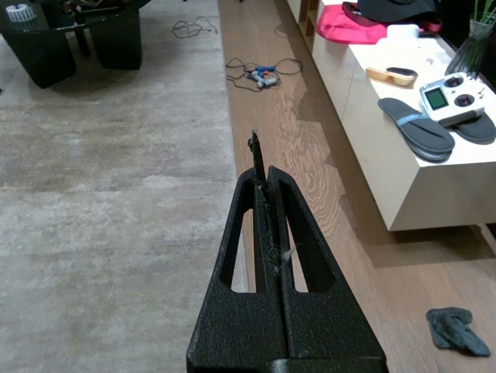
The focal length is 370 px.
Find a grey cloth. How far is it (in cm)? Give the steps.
Pixel: (453, 336)
Opposite edges: (455, 349), (463, 309)
Size in pixels = √((463 − 455)² + (349 − 309)²) = 41 px
Real size ≈ 11.8 cm
Depth = focal length × real size / size in pixels = 370 × 11.8 / 41 = 106.5 cm
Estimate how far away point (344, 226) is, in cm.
133.4
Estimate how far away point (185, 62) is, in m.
2.08
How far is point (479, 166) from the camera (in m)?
0.99
